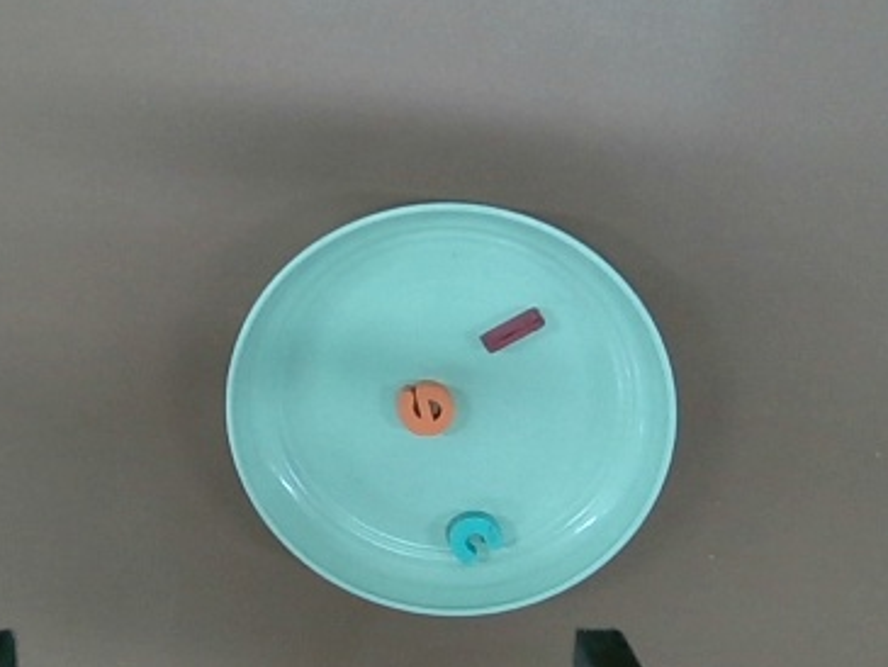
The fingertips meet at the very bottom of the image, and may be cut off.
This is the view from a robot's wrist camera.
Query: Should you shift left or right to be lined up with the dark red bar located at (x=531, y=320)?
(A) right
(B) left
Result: (A)
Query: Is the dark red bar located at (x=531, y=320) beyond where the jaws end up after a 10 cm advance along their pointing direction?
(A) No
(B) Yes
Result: (B)
